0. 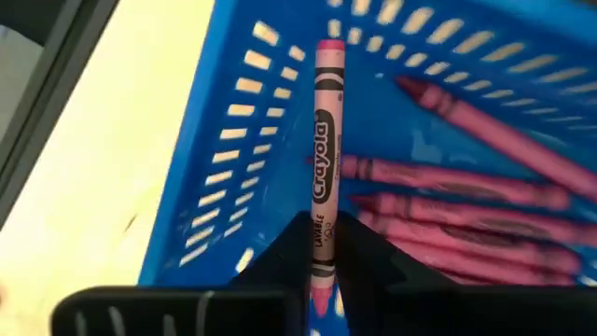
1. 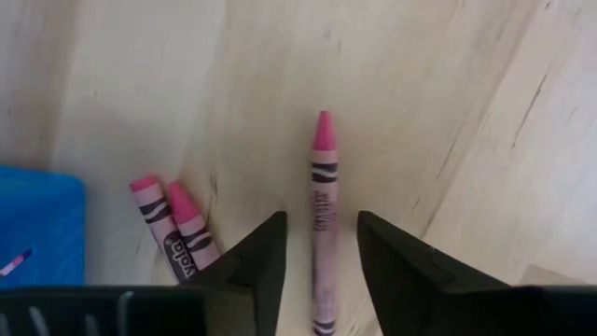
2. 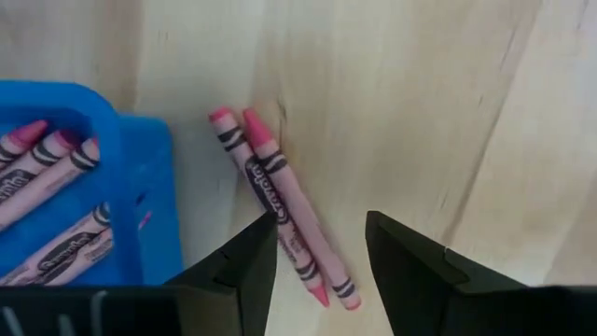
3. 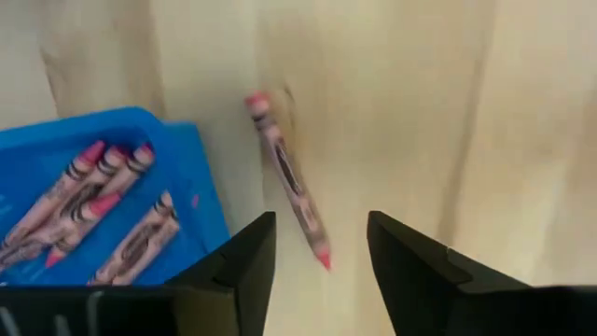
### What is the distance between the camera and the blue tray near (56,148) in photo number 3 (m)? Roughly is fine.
0.14 meters

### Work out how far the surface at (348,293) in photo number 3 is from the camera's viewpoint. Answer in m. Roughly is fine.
0.16 meters

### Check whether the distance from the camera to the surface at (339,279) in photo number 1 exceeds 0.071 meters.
yep

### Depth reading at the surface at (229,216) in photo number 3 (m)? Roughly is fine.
0.15 meters

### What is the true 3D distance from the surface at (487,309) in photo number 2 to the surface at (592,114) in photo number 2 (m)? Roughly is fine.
0.11 meters

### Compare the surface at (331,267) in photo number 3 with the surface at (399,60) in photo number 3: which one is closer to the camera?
the surface at (399,60) in photo number 3

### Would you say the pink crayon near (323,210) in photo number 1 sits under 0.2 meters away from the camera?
yep

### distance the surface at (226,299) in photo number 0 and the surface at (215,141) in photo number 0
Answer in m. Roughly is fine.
0.05 meters

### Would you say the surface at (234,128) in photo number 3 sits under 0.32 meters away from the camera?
yep

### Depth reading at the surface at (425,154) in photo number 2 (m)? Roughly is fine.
0.12 meters

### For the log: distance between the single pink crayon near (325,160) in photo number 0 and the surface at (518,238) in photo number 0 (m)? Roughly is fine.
0.08 meters

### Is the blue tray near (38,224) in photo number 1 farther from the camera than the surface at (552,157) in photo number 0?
nope

